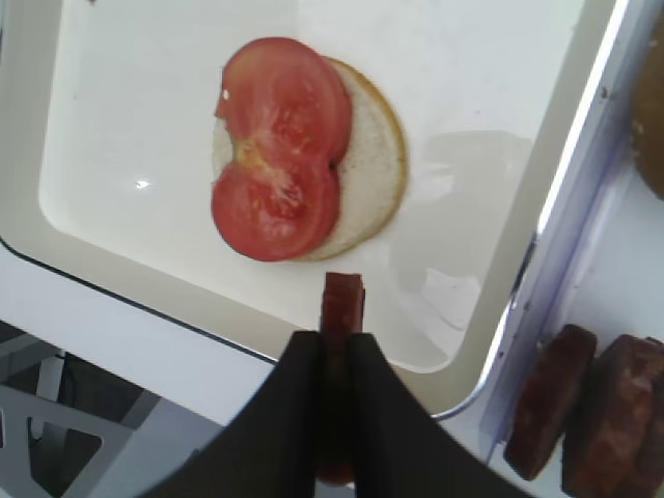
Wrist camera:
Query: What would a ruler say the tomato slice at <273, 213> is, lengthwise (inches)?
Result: 2.2 inches
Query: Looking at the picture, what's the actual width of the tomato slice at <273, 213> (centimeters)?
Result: 3.9 centimeters
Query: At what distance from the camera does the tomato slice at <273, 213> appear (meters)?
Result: 0.213 meters
